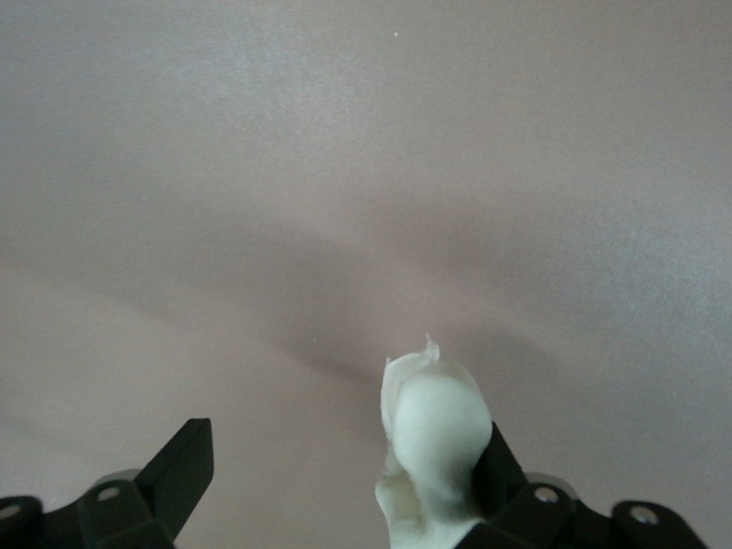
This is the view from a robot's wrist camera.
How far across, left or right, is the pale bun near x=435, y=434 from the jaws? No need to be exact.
Right by 3 cm

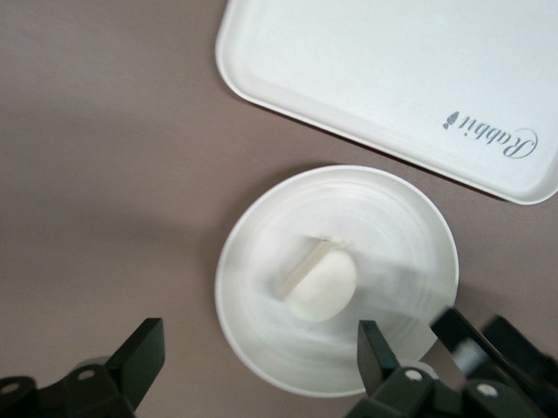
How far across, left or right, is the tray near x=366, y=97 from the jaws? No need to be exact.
Right by 8 cm

